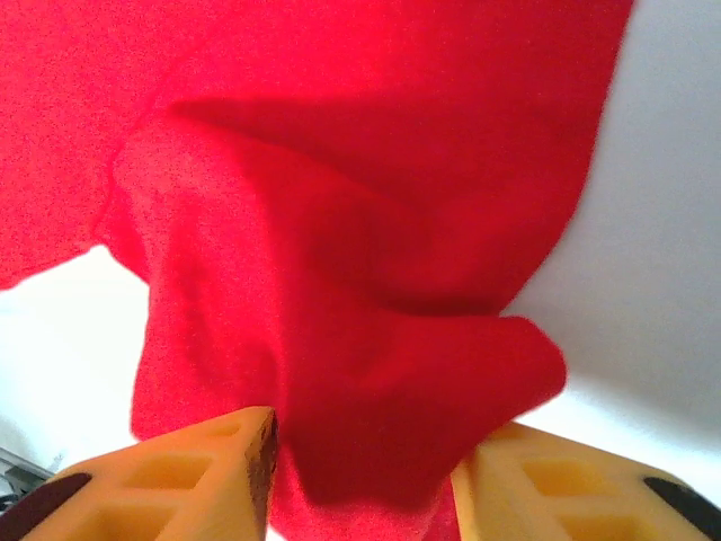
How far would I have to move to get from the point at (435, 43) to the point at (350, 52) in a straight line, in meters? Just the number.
0.019
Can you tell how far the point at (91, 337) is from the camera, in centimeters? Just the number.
23.3
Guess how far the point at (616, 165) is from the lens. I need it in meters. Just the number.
0.080
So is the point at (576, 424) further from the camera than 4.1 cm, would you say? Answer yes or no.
yes
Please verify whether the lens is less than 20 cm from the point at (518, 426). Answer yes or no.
yes
